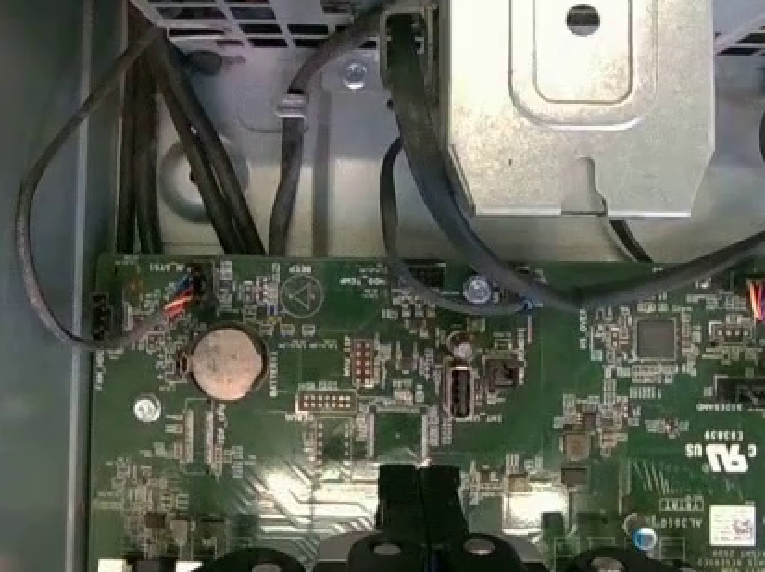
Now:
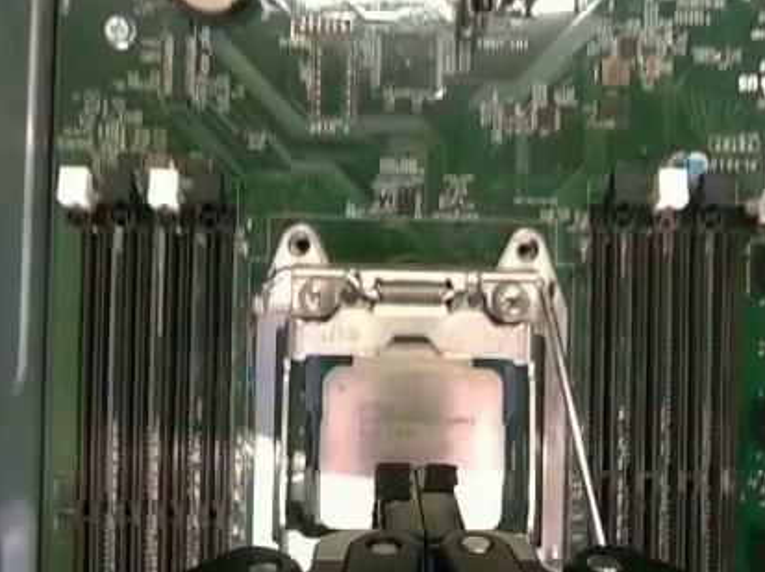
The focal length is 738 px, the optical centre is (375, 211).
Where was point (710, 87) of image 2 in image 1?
[661, 454]
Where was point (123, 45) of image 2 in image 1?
[150, 419]
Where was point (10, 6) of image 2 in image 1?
[54, 414]
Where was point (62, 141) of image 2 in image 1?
[97, 502]
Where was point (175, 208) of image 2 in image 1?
out of view
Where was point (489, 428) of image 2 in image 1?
out of view
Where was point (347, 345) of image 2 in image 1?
out of view
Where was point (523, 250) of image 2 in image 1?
out of view
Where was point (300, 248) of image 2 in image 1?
out of view
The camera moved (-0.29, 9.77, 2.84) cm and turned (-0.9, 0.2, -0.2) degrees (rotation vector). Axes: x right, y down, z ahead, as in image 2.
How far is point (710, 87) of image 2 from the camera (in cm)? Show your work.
Same point in image 1: (661, 454)
Lens distortion: small
Without the rotation = (661, 454) rotated by (0.9, -0.2, 0.2) degrees = (656, 442)
Shift in y = 442 − 87 = 355 px
Pixels from centre = 442 − 211 = 231 px
Depth = (focal length × move down − pixels from centre × move ahead) / shift = (738 × 9.77 − 231 × 2.84) / 355 = (7210.26 − 656.04) / 355 = 6554.22 / 355 = 18.5 cm
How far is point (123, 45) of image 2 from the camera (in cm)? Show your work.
Same point in image 1: (150, 419)
Lens distortion: small
Without the rotation = (150, 419) rotated by (0.9, -0.2, 0.2) degrees = (147, 406)
Shift in y = 406 − 45 = 361 px
Pixels from centre = 406 − 211 = 195 px
Depth = (focal length × move down − pixels from centre × move ahead) / shift = (738 × 9.77 − 195 × 2.84) / 361 = (7210.26 − 553.8) / 361 = 6656.46 / 361 = 18.4 cm
